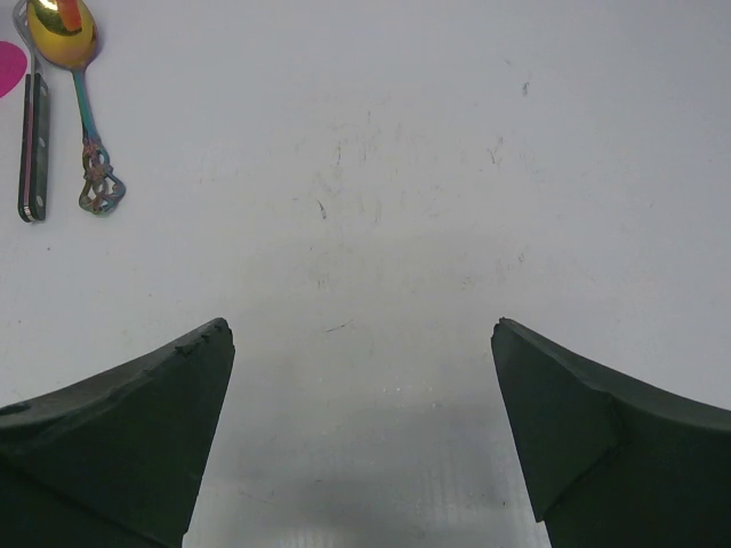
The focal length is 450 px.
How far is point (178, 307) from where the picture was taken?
21.7 cm or so.
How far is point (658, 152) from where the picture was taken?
24.6 cm or so.
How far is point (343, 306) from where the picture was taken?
21.3 cm or so.
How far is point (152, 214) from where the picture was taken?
24.6 cm or so.
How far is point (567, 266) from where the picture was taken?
21.6 cm or so.
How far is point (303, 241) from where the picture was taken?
23.1 cm or so.
